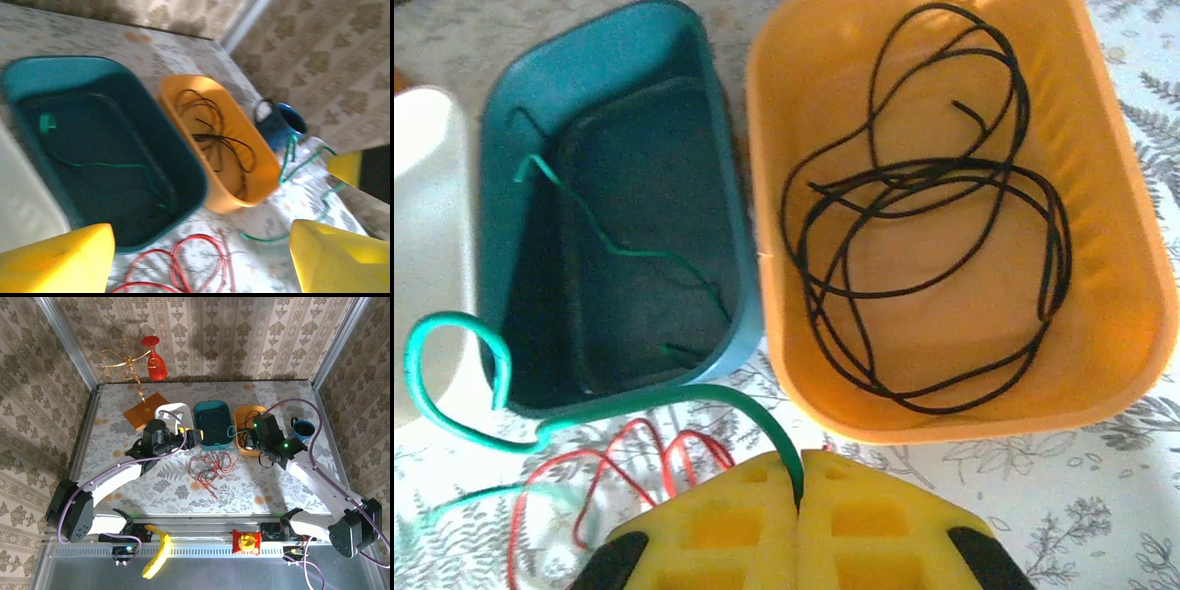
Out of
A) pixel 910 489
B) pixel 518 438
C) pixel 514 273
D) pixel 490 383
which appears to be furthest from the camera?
pixel 518 438

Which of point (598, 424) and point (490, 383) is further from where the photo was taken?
point (598, 424)

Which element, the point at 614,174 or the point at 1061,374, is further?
the point at 614,174

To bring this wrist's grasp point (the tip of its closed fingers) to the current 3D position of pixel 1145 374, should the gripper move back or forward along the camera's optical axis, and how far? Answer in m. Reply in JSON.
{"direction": "forward", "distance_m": 0.082}

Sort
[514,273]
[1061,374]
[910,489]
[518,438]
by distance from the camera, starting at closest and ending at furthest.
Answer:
1. [910,489]
2. [1061,374]
3. [514,273]
4. [518,438]

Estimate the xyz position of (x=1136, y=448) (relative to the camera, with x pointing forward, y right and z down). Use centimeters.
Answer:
(22.5, 16.4, 7.3)

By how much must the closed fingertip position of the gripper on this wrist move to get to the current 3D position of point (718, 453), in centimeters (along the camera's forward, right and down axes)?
(18.8, -4.3, 5.7)

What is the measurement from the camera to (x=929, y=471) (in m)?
0.248

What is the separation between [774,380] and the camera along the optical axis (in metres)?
0.282

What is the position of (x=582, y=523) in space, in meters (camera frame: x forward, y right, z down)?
(0.294, -0.129, 0.141)

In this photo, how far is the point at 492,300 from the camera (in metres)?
0.277

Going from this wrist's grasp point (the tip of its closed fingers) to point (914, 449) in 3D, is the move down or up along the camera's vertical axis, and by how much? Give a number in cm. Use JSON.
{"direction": "down", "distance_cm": 4.6}

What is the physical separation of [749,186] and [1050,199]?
6.47 inches

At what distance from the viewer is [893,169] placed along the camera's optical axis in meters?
0.285

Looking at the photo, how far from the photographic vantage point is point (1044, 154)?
262mm

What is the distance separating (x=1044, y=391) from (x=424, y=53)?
1.946 ft

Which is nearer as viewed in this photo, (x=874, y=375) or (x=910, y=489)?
(x=910, y=489)

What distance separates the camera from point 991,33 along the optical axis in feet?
0.824

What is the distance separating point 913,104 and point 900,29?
4.4cm

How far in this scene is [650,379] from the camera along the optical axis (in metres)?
0.300

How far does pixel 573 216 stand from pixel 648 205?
62 mm

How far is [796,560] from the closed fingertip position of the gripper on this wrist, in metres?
0.035

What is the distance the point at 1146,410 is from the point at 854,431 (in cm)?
14.7

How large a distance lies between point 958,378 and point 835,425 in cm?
8.2

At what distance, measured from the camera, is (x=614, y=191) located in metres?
0.346

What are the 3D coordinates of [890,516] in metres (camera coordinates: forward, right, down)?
(0.070, 0.015, 0.033)

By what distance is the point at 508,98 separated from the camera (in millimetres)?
319
